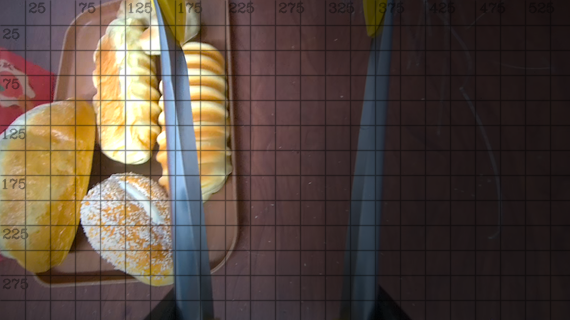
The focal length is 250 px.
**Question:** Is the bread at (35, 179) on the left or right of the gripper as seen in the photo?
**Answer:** left

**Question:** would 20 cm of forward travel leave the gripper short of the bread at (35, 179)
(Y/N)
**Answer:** N

